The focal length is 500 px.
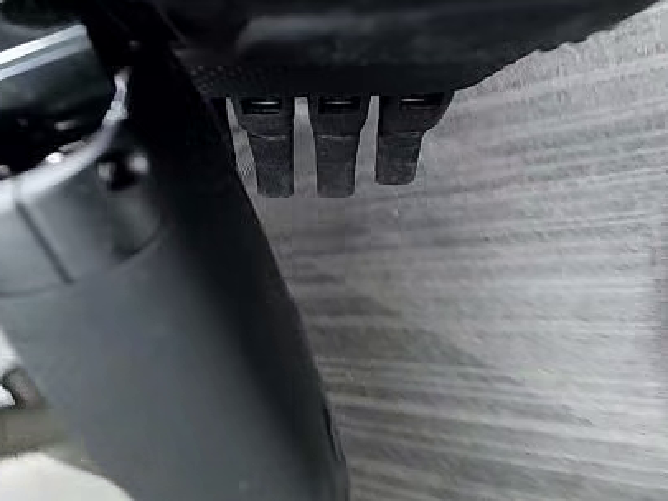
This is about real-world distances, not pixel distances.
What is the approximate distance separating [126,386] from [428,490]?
2.245ft

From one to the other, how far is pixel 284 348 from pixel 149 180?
27 mm

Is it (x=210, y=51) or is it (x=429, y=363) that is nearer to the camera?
(x=210, y=51)

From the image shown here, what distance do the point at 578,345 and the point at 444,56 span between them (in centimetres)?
57.0

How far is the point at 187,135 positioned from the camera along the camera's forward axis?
0.164 feet

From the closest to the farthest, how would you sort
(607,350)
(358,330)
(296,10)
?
1. (296,10)
2. (607,350)
3. (358,330)

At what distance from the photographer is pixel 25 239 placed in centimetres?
4.2

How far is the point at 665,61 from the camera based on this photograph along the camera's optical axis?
515 mm

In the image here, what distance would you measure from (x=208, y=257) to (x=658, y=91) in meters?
0.599

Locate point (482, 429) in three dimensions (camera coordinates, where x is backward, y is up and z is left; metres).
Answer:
(-0.619, -0.214, -0.176)

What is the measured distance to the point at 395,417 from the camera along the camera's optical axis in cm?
68.2

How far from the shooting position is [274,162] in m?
0.155

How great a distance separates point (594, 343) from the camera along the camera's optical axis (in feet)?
1.816

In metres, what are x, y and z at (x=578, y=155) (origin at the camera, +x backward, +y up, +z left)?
(-0.559, 0.104, -0.264)

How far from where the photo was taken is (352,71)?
3.04 inches

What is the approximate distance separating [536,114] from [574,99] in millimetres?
40

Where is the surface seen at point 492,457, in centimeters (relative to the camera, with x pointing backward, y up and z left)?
(-61.3, -24.4, -18.5)

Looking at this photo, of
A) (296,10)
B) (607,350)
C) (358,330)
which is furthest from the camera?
(358,330)

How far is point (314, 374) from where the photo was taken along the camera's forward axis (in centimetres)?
7.2

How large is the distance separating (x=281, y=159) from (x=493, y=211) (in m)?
0.501

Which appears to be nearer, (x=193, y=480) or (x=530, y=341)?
(x=193, y=480)

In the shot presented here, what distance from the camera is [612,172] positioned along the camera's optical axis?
0.541 m

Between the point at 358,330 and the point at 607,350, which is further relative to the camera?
the point at 358,330
